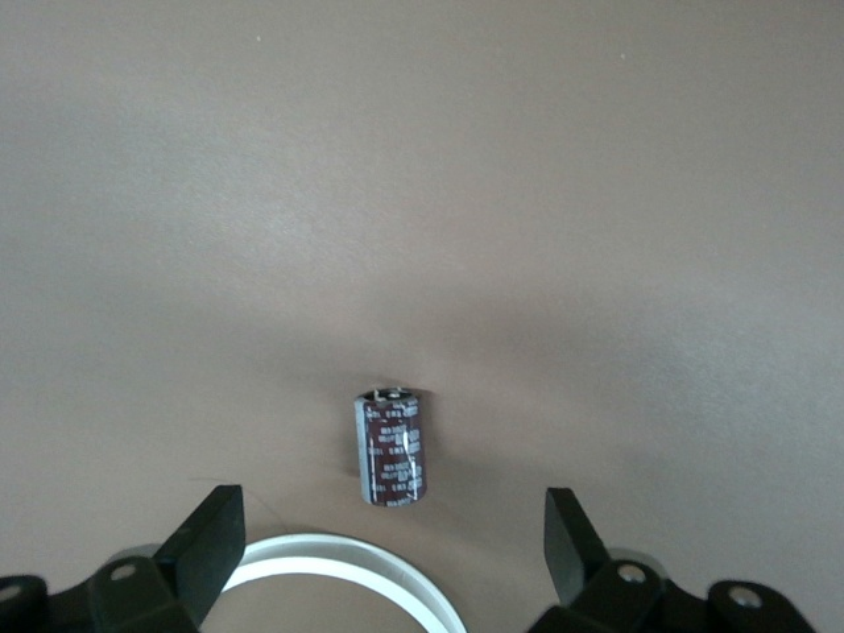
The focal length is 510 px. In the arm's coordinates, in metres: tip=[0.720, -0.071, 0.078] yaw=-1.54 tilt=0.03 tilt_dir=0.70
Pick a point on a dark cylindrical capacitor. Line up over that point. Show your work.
Dark cylindrical capacitor: pixel (391, 454)
Going straight down, the gripper lands at: (404, 460)
Offset right in the picture ≈ -0.006 m
Offset up in the picture ≈ 0.003 m
Picture right, in the arm's axes = (cos(yaw), sin(yaw)) = (cos(-1.54), sin(-1.54)) = (0.031, -1.000)
Picture up, in the arm's axes = (-sin(yaw), cos(yaw)) = (1.000, 0.031)
Move = offset right · picture right + offset up · picture up = -0.006 · (0.031, -1.000) + 0.003 · (1.000, 0.031) = (0.003, 0.006) m
Target = tip + move = (0.720, -0.071) + (0.003, 0.006) = (0.723, -0.065) m
Length of the move = √(0.003² + 0.006²) = 0.007 m
Lined up already (within 0.02 m)? 0.007 < 0.02, so yes
